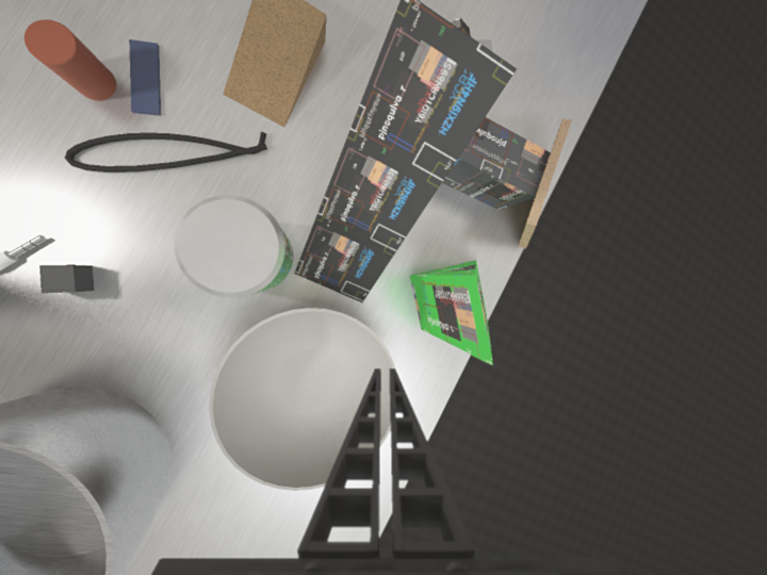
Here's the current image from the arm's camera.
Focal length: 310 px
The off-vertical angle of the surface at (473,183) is 0 deg.
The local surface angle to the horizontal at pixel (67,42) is 0 deg.
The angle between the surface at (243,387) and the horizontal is 47 deg.
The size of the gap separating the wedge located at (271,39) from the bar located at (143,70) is 0.056 m.
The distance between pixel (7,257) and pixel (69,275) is 0.058 m.
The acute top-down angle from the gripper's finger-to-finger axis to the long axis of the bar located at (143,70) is 90 deg.
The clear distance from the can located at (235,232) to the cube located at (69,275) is 0.111 m.
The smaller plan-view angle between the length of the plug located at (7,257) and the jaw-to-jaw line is 35 deg.
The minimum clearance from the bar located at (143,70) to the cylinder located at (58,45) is 0.013 m.
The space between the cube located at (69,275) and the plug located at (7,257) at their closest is 0.023 m.
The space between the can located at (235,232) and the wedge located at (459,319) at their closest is 0.132 m.
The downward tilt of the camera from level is 77 deg.
